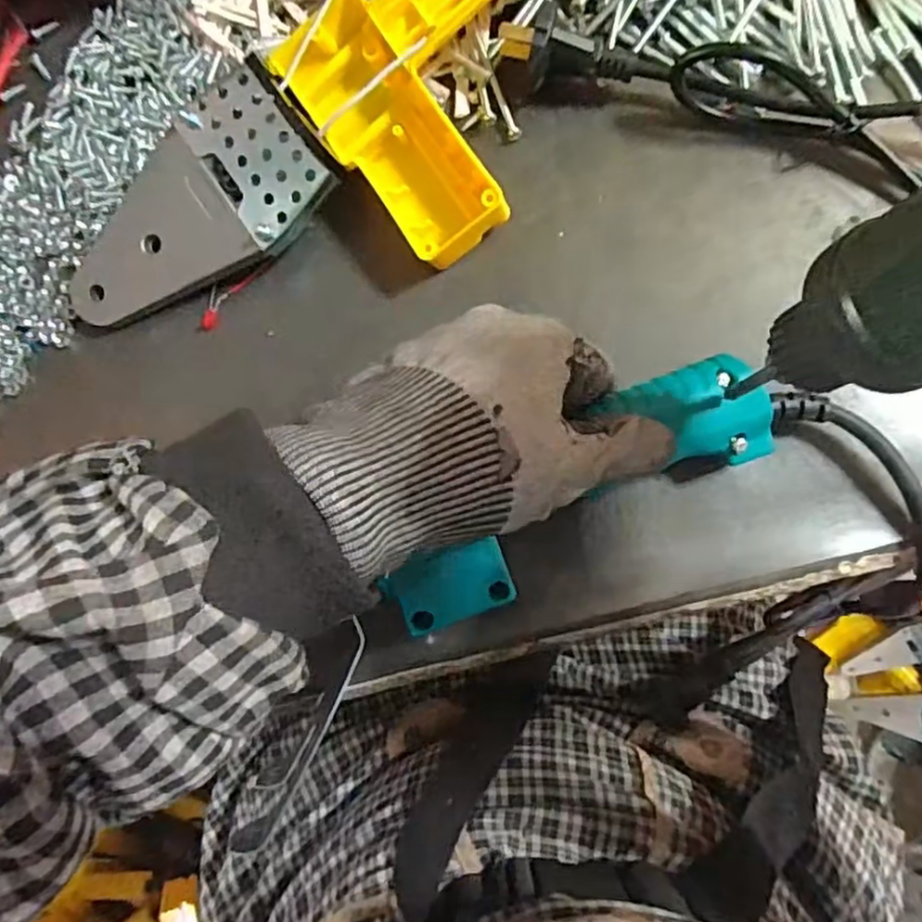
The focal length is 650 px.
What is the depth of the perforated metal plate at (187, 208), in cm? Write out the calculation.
Edge pixels: (80, 321), (293, 110)
Physical span: about 13.5 cm
Span in pixels = sqrt((293 - 80)^2 + (321 - 110)^2) = 300 px
Distance = focal length * physical span / span in pixels = 650 * 13.5 / 300 = 29.2 cm
